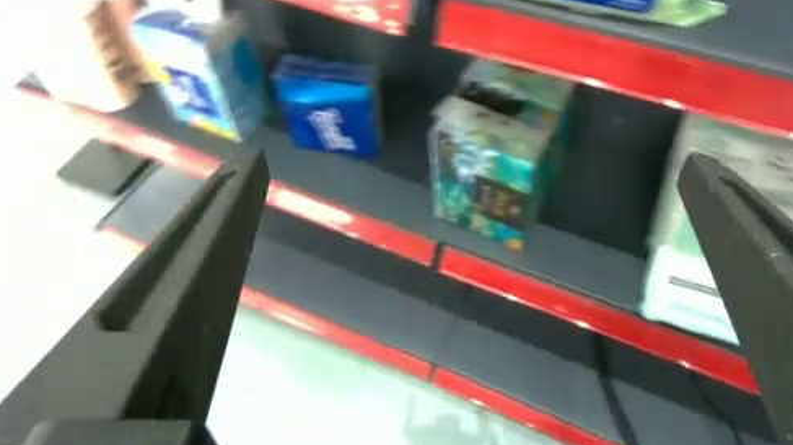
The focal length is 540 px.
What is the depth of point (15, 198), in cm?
138.3
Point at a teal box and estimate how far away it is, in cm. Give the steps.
Position in the image: (201, 54)
Endpoints: (179, 11), (242, 138)
Size in pixels = √((242 − 179)² + (138 − 11)²) = 142 px
Physical size ≈ 19.0 cm
Distance = focal length × physical size ÷ size in pixels = 540 × 19.0 ÷ 142 = 72.3 cm
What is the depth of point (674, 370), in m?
0.983
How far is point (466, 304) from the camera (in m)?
1.005
